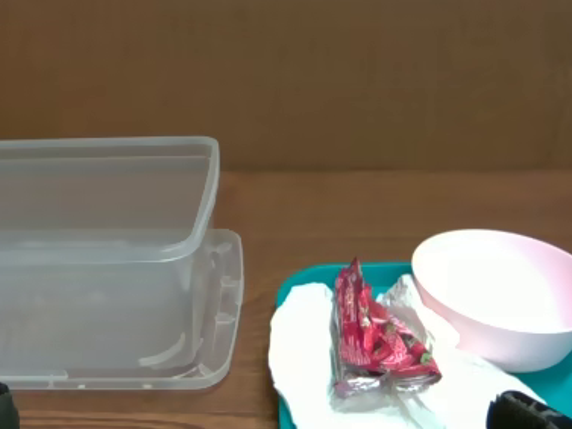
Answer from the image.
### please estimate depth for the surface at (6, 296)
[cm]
Approx. 27.9 cm.

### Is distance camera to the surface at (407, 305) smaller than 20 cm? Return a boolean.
False

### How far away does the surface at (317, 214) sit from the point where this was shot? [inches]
Approx. 20.4 in.

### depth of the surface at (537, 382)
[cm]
Approx. 31.4 cm.

